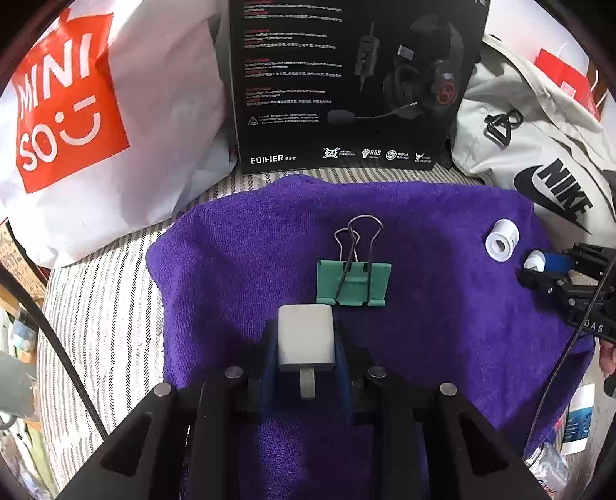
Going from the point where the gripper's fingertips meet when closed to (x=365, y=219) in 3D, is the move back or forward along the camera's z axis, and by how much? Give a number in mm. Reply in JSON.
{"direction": "forward", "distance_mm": 26}

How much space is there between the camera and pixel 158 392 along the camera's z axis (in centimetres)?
6.0

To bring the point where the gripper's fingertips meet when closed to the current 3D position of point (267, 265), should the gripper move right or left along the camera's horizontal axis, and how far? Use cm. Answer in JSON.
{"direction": "left", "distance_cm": 2.2}

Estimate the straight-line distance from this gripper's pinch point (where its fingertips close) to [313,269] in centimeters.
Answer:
3.7

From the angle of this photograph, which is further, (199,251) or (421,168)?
(421,168)

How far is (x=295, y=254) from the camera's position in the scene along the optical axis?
0.476ft

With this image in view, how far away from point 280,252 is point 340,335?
6.5 centimetres

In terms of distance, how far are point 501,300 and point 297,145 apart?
0.22 meters

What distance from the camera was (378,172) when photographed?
8.50 inches

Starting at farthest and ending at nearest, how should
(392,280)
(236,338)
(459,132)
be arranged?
(459,132) → (392,280) → (236,338)

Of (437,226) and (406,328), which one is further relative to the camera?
(437,226)

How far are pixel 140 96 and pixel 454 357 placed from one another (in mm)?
233

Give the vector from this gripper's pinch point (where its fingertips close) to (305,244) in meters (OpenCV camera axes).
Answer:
(0.001, -0.049, 0.017)

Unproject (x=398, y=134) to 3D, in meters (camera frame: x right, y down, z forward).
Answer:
(0.088, -0.124, 0.185)

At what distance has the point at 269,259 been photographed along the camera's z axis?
14.0cm

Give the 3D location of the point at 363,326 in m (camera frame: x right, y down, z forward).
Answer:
(0.034, 0.035, 0.131)

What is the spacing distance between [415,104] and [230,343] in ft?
0.76

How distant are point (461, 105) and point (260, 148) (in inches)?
8.87

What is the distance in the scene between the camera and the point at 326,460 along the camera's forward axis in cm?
9.2

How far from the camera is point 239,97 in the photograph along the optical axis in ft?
0.44

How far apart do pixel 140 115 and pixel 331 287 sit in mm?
143

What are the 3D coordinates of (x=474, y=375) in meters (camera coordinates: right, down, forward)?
(0.113, 0.073, 0.115)

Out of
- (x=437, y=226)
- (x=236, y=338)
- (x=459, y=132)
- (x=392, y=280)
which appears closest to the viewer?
(x=236, y=338)

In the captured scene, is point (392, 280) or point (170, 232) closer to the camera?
point (170, 232)

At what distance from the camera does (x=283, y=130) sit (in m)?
0.17

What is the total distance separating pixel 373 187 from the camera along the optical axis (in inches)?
5.79

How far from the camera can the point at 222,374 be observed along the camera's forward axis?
0.241ft
